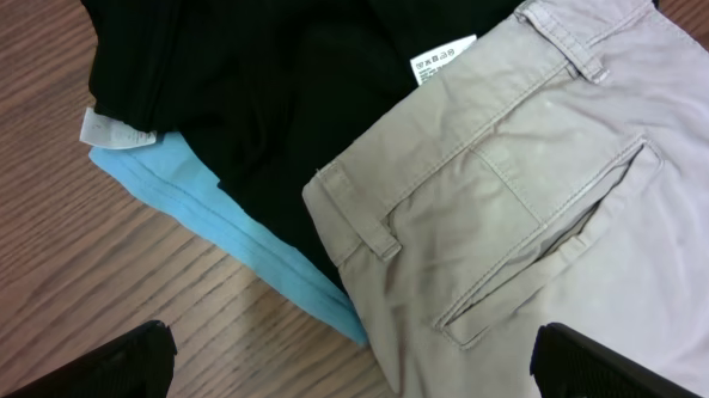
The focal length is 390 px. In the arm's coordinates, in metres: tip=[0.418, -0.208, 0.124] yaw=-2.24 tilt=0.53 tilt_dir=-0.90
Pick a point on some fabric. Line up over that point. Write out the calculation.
Fabric: at (160, 172)
Spot straight below the gripper: (323, 281)
Gap right in the image ≈ -0.091 m
Gap up in the image ≈ 0.058 m
Image right, in the arm's axes = (cos(yaw), sin(yaw)) = (cos(-2.24), sin(-2.24)) = (-0.620, -0.784)
Image up, in the arm's axes = (-sin(yaw), cos(yaw)) = (0.784, -0.620)
Move = gap right × image right + gap up × image up = -0.091 × (-0.620, -0.784) + 0.058 × (0.784, -0.620) = (0.102, 0.035) m
Goal = tip + move = (0.418, -0.208) + (0.102, 0.035) = (0.520, -0.173) m
Length of the move = √(0.102² + 0.035²) = 0.108 m
Already lined up (within 0.02 m)? 0.108 ≥ 0.02, so no
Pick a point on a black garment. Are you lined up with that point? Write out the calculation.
Black garment: at (267, 69)
Spot straight below the gripper: (323, 281)
Gap right in the image ≈ -0.032 m
Gap up in the image ≈ 0.105 m
Image right, in the arm's axes = (cos(yaw), sin(yaw)) = (cos(-2.24), sin(-2.24)) = (-0.620, -0.784)
Image up, in the arm's axes = (-sin(yaw), cos(yaw)) = (0.784, -0.620)
Move = gap right × image right + gap up × image up = -0.032 × (-0.620, -0.784) + 0.105 × (0.784, -0.620) = (0.102, -0.040) m
Goal = tip + move = (0.418, -0.208) + (0.102, -0.040) = (0.520, -0.248) m
Length of the move = √(0.102² + (-0.040)²) = 0.110 m
Lined up (within 0.02 m)? 0.110 ≥ 0.02, so no
